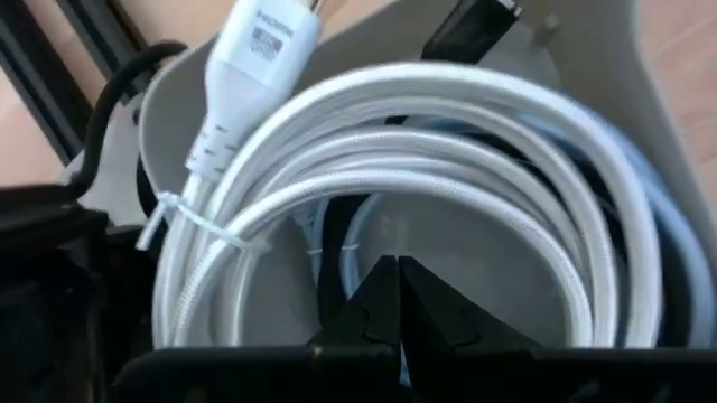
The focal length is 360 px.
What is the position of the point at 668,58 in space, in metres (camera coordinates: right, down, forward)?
(0.115, -0.055, 0.135)

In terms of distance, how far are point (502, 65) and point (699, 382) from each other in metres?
0.144

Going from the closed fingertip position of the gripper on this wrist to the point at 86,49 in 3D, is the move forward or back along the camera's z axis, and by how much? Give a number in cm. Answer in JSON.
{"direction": "forward", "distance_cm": 9.8}

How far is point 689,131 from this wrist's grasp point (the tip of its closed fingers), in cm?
12.7

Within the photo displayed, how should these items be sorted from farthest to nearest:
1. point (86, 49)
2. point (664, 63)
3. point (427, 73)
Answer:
point (86, 49) → point (664, 63) → point (427, 73)

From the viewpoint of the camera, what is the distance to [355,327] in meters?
0.065

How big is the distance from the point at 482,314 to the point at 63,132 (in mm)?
267

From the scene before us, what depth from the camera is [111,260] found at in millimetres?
97

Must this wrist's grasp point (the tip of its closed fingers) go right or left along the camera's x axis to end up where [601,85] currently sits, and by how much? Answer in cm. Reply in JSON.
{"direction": "right", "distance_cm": 8.7}

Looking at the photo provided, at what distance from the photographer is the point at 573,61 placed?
0.149 metres

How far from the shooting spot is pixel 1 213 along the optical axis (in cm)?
7.8

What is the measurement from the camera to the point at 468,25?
11.4 cm

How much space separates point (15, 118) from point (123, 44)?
120 mm

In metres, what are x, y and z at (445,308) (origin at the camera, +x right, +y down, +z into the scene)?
(0.017, 0.021, 0.072)

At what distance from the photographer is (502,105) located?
0.098 meters

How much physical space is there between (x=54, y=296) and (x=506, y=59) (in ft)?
0.552

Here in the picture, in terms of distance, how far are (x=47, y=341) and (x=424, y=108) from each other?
0.320ft

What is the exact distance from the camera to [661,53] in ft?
0.443

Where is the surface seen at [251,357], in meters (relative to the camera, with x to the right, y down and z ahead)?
(-0.011, 0.015, 0.036)

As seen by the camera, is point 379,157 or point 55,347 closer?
point 55,347

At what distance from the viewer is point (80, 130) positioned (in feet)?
0.718

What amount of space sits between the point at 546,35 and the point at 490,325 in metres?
0.136

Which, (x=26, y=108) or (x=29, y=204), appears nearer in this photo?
(x=29, y=204)

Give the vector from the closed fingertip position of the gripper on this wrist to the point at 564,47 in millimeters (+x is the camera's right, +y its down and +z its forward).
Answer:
(74, -84, 39)

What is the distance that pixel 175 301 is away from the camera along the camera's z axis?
113mm

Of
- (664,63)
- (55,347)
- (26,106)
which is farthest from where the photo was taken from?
(26,106)

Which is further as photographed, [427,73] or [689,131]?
[689,131]
